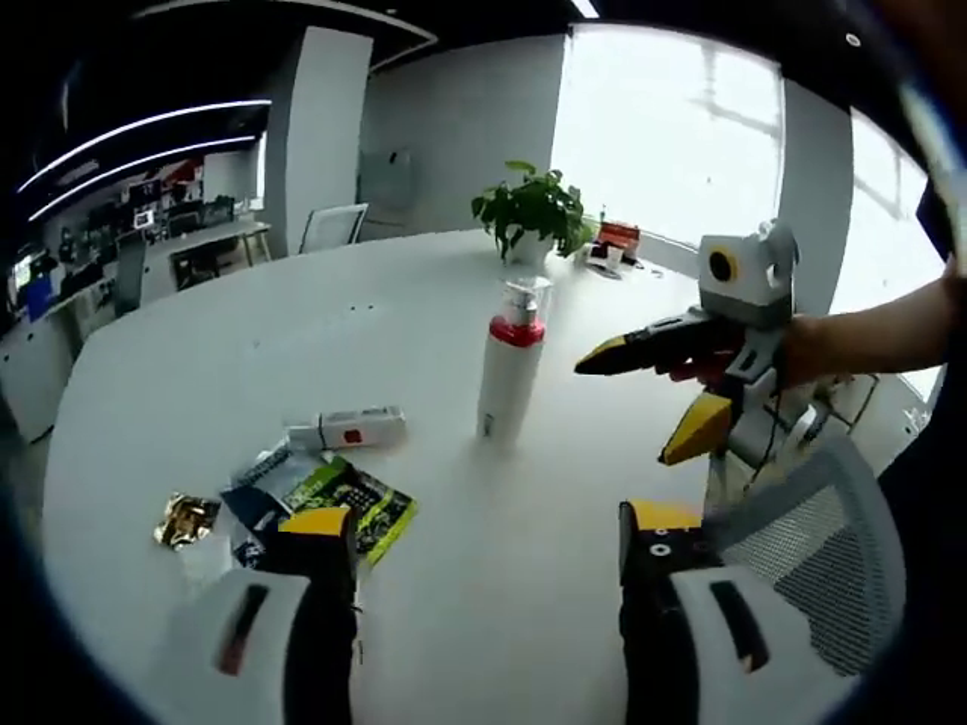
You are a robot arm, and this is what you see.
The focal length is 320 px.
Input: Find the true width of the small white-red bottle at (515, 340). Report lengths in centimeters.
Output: 4.5 centimeters.
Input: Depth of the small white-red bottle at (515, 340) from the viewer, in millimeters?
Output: 245 millimeters.
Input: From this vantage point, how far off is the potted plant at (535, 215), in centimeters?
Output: 87.2 centimeters.
